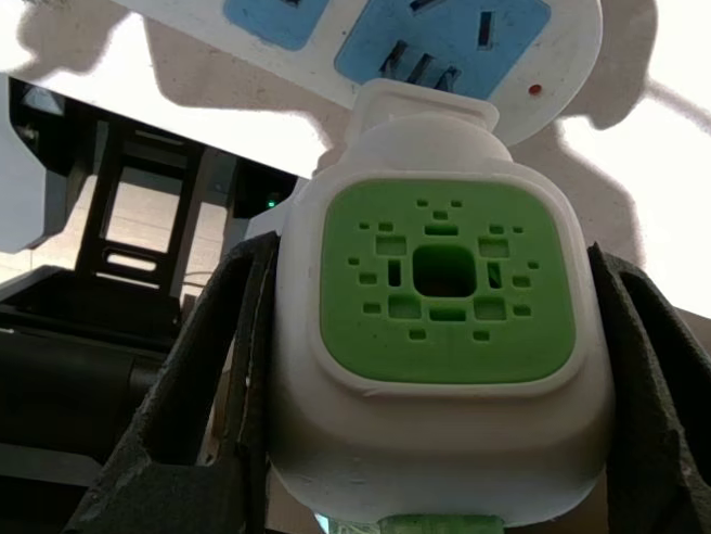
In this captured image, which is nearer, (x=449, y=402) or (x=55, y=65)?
(x=449, y=402)

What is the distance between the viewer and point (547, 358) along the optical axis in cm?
10.6

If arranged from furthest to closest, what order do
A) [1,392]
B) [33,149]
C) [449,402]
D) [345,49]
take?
[33,149]
[1,392]
[345,49]
[449,402]

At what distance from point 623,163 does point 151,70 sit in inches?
5.28

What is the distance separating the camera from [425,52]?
5.85 inches

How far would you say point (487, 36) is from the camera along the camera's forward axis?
0.145 metres

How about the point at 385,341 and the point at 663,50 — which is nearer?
the point at 385,341

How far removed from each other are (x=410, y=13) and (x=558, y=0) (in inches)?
1.17

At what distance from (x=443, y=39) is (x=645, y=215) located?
10.3 cm

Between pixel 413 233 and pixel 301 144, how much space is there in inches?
3.72

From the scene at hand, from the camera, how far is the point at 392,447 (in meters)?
0.102

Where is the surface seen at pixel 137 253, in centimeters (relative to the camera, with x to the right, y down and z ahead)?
(-23.5, -1.5, 76.2)

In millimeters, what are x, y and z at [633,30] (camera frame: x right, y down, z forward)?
(70, -59, 174)

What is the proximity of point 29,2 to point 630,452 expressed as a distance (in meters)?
0.168

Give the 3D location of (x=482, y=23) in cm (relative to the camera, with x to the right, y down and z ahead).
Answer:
(2.6, -5.0, 14.3)

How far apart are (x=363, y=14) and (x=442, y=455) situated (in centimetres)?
9.0

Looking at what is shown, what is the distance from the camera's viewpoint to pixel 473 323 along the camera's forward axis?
4.22 inches

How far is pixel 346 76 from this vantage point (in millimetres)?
153

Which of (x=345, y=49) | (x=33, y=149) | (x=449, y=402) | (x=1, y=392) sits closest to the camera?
(x=449, y=402)

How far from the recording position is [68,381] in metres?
0.394

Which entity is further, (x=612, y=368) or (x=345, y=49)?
(x=345, y=49)

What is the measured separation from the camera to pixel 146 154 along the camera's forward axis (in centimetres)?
77.7

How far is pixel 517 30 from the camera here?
5.67 inches
